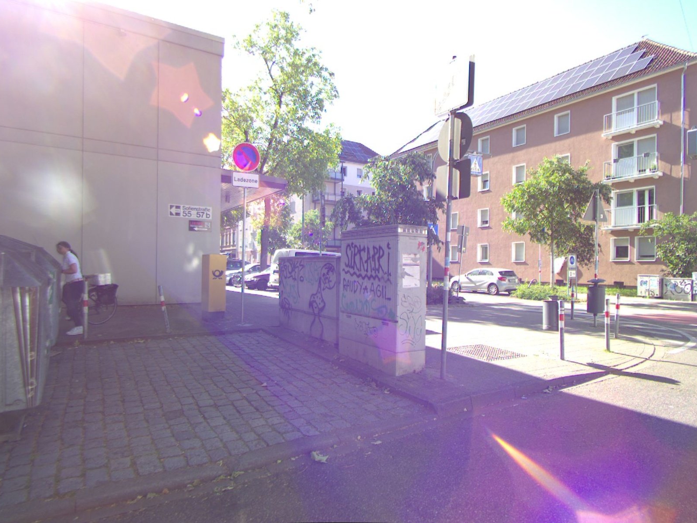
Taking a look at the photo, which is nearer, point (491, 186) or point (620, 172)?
point (620, 172)

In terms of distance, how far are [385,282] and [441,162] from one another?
1.62 m

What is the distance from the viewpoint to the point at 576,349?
24.1ft

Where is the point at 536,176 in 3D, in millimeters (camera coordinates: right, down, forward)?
(9113, -3977, 21008)

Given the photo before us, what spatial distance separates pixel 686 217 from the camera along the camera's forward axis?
77.0 feet

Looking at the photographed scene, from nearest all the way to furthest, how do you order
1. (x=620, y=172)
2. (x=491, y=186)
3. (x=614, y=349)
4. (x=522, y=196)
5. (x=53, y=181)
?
1. (x=614, y=349)
2. (x=53, y=181)
3. (x=522, y=196)
4. (x=620, y=172)
5. (x=491, y=186)

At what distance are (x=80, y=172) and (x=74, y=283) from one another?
3879 mm

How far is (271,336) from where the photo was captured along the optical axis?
787cm

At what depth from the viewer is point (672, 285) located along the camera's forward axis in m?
20.8

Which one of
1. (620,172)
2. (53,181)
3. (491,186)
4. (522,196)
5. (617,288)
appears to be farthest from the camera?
(491,186)

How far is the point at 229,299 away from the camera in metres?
12.8

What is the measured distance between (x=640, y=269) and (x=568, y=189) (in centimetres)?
940

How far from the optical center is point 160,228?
1113cm

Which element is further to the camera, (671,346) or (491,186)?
(491,186)

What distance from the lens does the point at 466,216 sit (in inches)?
1432

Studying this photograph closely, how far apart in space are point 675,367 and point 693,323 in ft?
19.1

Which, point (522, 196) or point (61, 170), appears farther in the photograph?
point (522, 196)

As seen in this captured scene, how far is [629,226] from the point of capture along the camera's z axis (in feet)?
84.7

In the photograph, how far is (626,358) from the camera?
6.90 metres

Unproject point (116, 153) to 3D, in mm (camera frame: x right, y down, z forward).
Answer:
(-5779, -2578, 10584)

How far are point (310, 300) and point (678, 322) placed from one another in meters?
9.44

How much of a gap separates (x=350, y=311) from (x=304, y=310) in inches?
69.8

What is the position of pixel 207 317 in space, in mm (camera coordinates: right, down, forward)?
(-3012, 1158, 9103)
